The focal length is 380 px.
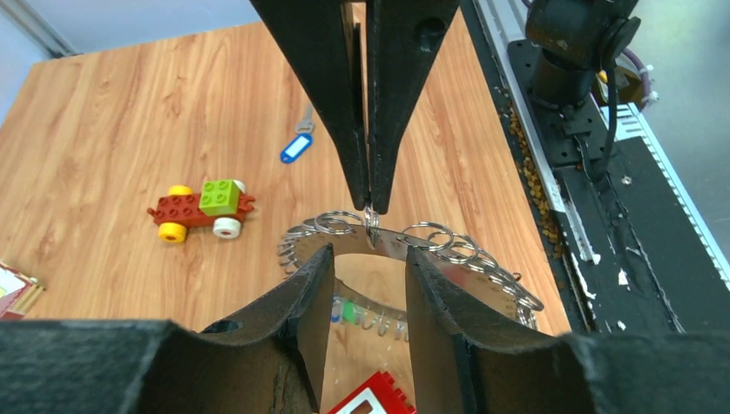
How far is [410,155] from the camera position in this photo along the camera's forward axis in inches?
17.26

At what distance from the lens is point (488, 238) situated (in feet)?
1.230

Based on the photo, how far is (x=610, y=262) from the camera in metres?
0.345

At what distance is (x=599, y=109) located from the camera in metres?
0.430

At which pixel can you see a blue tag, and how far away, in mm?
[295,147], 463 mm

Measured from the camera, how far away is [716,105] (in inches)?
16.15

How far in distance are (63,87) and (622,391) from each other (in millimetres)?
782

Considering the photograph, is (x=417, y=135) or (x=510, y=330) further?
(x=417, y=135)

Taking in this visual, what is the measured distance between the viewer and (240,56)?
574 millimetres

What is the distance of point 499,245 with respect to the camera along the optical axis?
370 mm

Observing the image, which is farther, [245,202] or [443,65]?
[443,65]

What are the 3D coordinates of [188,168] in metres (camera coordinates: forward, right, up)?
(0.478, -0.221, 0.048)

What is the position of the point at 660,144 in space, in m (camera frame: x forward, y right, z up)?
(0.397, 0.321, 0.068)

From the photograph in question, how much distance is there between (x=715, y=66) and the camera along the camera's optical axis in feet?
1.430

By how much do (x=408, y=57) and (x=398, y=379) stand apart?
11.71 inches

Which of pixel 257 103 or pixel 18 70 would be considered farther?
pixel 18 70

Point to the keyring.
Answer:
(486, 269)

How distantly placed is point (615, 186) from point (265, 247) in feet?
1.215

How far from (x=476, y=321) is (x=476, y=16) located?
1.904 feet
